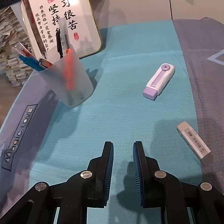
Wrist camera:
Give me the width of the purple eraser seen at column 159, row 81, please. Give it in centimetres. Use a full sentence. The true width of the purple eraser seen at column 159, row 81 is 2.7 centimetres.
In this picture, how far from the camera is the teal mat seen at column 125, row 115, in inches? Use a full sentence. In camera coordinates, the teal mat seen at column 125, row 115 has a depth of 8.9 inches.
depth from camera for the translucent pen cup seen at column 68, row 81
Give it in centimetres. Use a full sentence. Along the camera's viewing axis, the translucent pen cup seen at column 68, row 81 is 22.4 centimetres out.
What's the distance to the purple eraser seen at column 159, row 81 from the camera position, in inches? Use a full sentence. The distance from the camera to the purple eraser seen at column 159, row 81 is 9.1 inches.
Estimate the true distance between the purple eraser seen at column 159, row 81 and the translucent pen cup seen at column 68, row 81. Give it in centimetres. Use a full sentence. As the crow flies, the purple eraser seen at column 159, row 81 to the translucent pen cup seen at column 68, row 81 is 14.3 centimetres.
